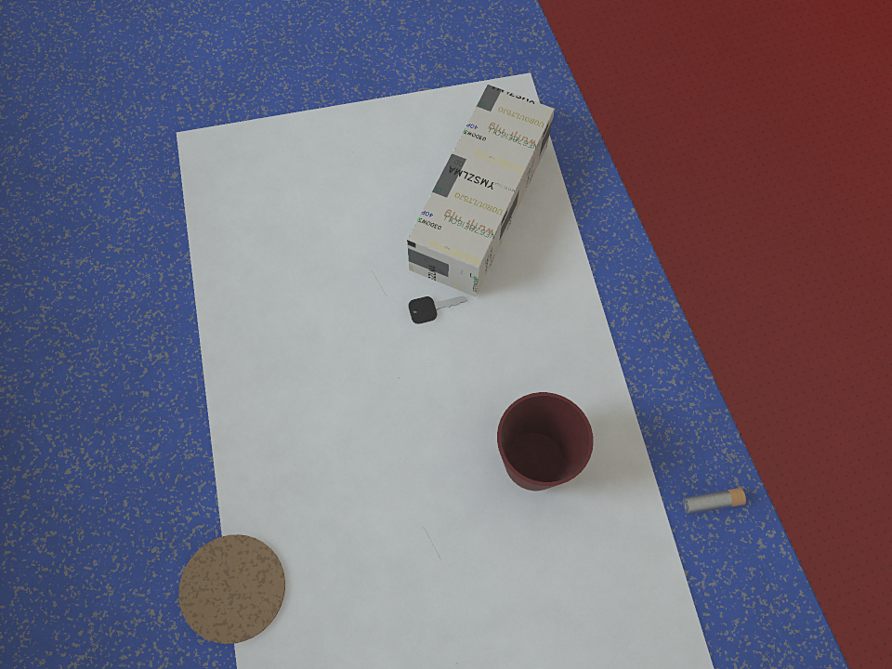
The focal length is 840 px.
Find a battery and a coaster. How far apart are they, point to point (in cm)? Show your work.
Battery: pixel (714, 501), depth ~ 70.4 cm
Coaster: pixel (231, 589), depth ~ 68.2 cm
Difference across the image ~ 40.4 cm
Depth difference = 70.4 - 68.2 = 2.2 cm
Straight-line distance = sqrt(difference across the image**2 + depth difference**2) = sqrt(40.4**2 + 2.2**2) = 40.5 cm
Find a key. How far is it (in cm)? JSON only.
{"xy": [430, 308], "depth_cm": 77.6}
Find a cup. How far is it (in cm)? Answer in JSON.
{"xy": [544, 440], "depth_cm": 73.0}
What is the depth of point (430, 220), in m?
0.744
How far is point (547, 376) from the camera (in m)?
0.756
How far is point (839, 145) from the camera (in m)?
1.704
